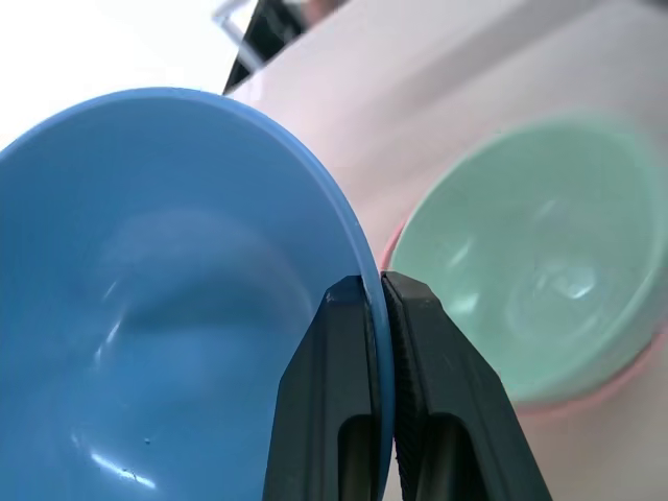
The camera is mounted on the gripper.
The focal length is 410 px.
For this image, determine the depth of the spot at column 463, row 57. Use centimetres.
39.7 cm
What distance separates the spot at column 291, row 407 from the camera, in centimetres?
6.2 cm
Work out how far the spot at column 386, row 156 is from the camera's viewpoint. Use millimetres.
382 mm
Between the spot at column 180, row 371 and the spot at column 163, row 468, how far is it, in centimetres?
3.0 cm
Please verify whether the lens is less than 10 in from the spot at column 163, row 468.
Yes
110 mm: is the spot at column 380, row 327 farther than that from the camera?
No
